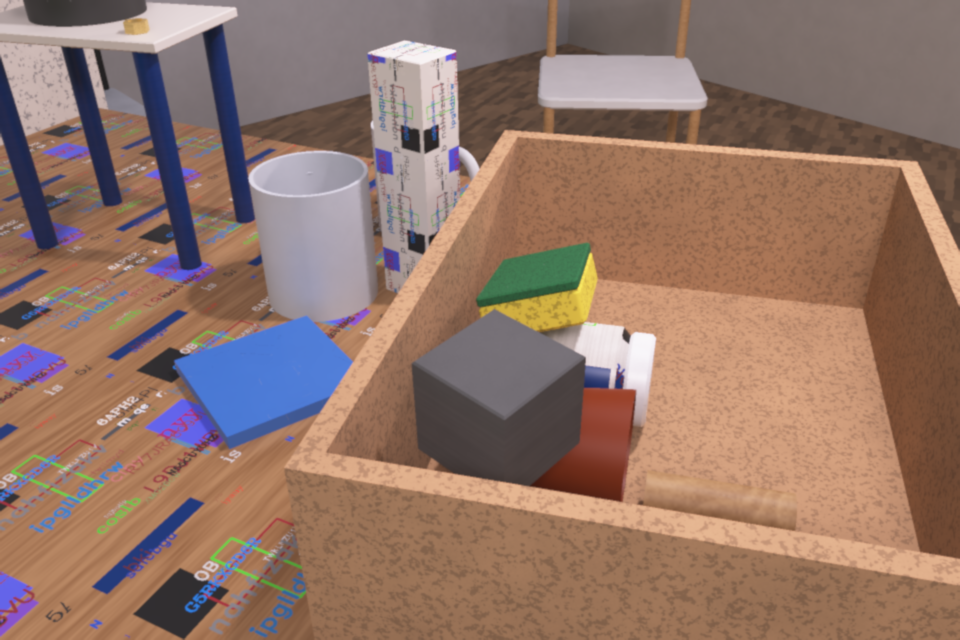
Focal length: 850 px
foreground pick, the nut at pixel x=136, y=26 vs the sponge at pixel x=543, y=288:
the sponge
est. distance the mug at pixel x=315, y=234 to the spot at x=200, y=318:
4.9 inches
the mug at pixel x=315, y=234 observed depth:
24.4 inches
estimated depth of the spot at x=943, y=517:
16.7 inches
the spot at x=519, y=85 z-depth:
150.4 inches
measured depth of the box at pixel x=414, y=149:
24.0 inches
